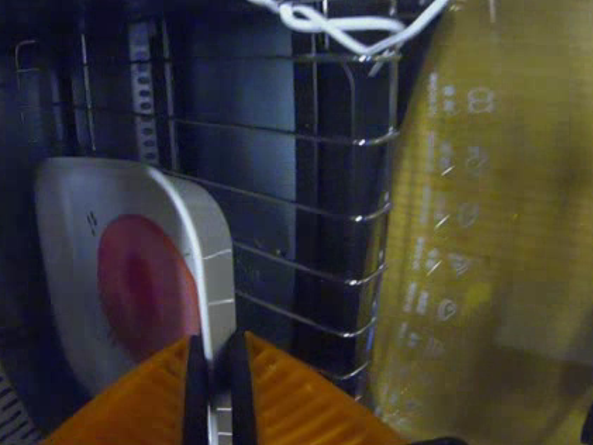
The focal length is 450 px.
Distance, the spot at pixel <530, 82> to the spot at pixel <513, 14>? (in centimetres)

2.9 cm

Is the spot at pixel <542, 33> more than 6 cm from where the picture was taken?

yes

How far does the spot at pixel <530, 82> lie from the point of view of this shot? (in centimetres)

14.3 cm

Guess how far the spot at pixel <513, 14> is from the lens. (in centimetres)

13.5 cm

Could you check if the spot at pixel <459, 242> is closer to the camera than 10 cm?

no

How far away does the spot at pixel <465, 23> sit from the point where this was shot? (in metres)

0.143 m

